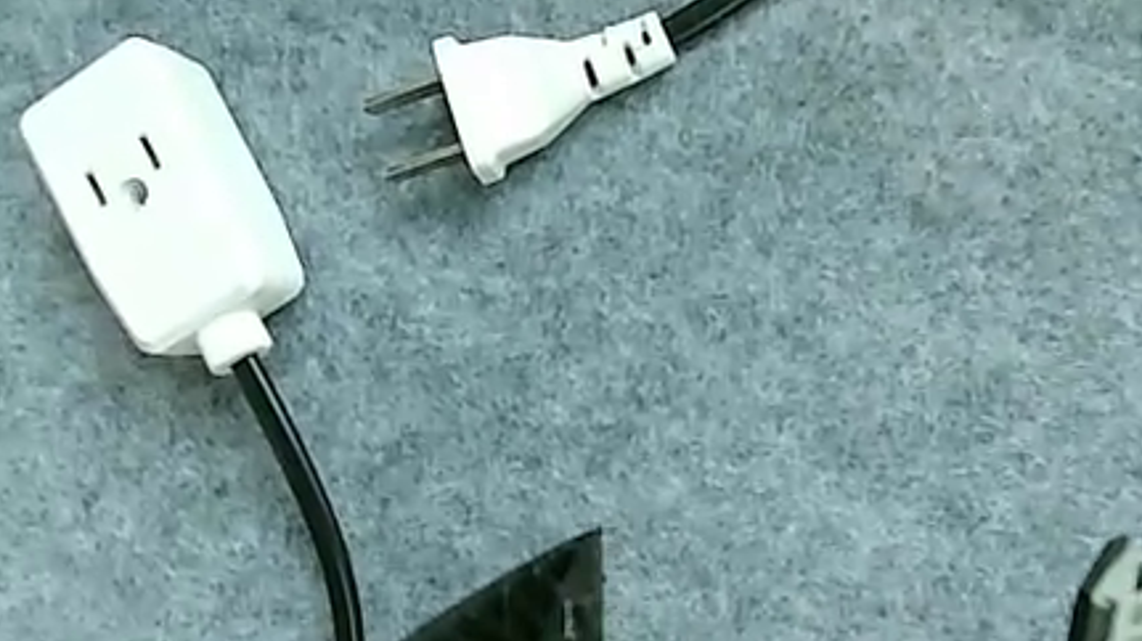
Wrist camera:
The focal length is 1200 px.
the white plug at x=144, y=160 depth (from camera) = 19.3 centimetres
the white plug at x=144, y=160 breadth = 3.1 centimetres
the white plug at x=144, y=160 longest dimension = 5.3 centimetres
